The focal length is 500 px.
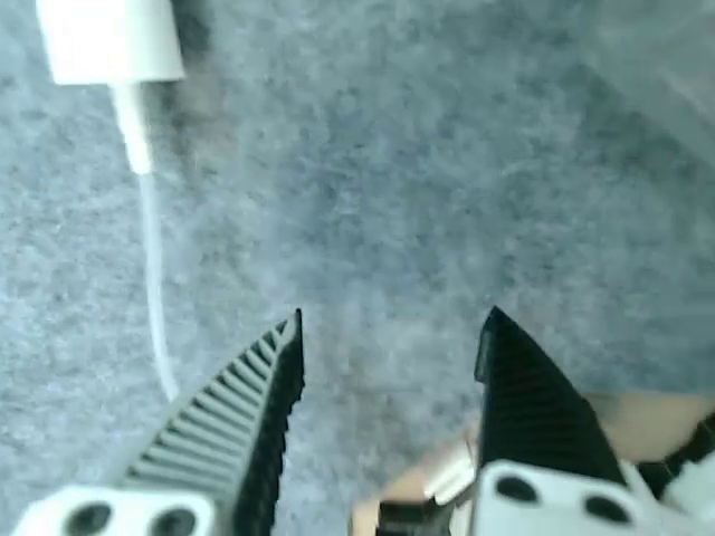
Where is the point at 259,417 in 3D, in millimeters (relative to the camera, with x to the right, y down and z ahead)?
(-18, 27, 94)

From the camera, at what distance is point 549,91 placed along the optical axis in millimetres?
112

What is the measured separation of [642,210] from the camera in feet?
0.406

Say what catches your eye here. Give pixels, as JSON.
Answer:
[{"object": "long thin tube", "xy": [154, 269]}]

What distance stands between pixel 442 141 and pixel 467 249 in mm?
28

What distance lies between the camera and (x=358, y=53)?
10.8cm

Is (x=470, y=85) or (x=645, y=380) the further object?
(x=645, y=380)

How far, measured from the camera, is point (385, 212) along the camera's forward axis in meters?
0.123

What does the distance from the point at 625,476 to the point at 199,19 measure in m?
0.115

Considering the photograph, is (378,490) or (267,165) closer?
(267,165)

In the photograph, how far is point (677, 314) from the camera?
13.6cm

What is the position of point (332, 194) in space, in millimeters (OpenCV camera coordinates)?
(-6, -18, 121)

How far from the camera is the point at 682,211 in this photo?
0.124 metres

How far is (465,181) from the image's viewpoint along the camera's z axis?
0.120 metres

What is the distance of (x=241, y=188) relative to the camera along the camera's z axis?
120mm

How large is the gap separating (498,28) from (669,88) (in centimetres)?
4.1

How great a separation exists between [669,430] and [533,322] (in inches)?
2.28
